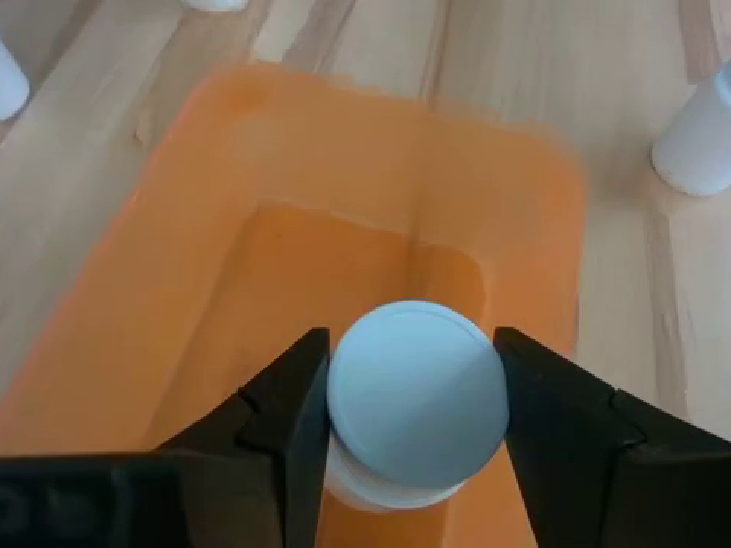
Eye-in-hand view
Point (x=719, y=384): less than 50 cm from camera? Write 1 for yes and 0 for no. 1
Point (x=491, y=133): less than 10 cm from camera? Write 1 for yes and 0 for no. 0
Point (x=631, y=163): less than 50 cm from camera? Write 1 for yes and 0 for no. 1
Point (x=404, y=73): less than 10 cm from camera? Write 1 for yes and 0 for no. 0
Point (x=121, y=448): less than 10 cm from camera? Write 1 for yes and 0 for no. 0
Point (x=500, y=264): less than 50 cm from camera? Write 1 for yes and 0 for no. 1
